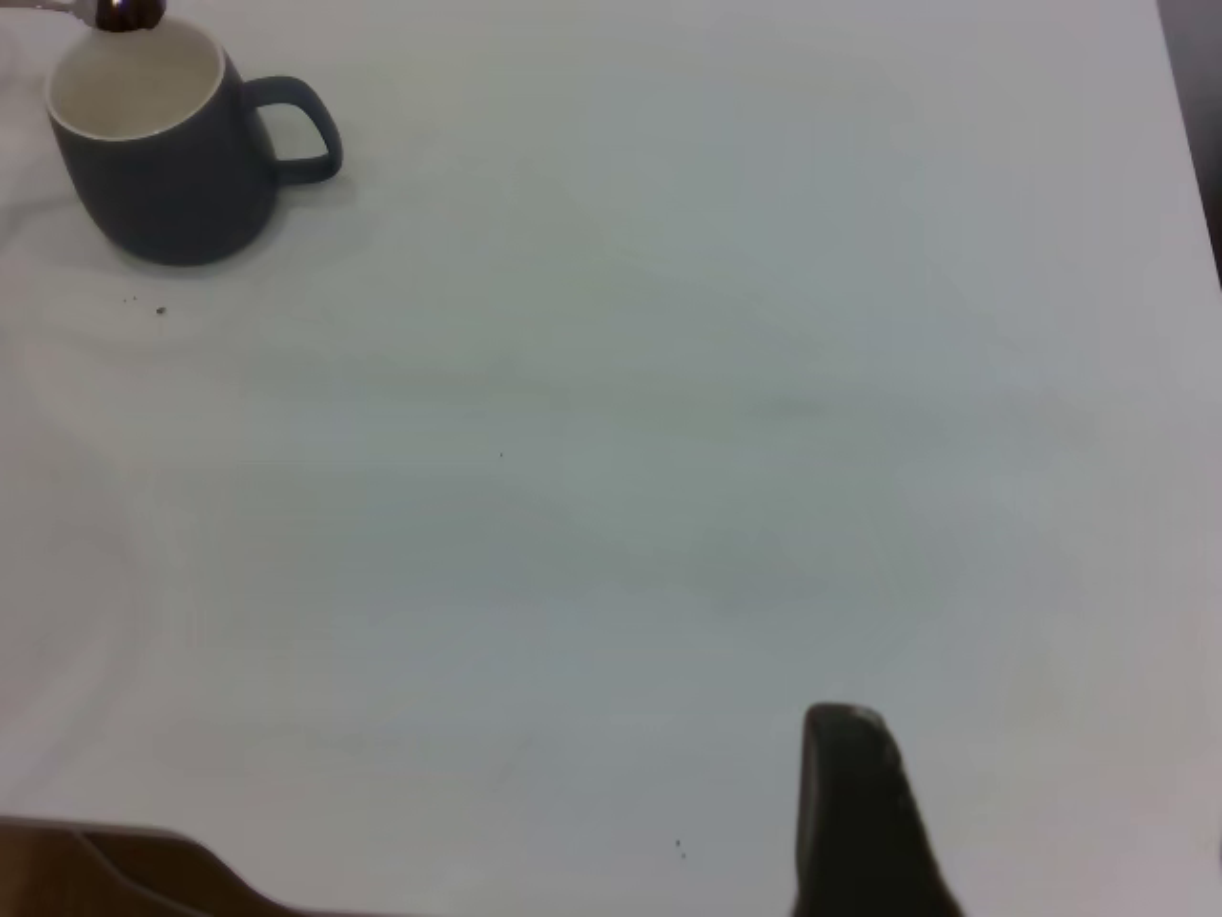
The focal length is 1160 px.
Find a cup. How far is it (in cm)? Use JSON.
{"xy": [176, 170], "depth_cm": 51.4}
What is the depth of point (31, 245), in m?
0.577
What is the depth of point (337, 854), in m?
0.441
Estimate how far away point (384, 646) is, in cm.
47.9
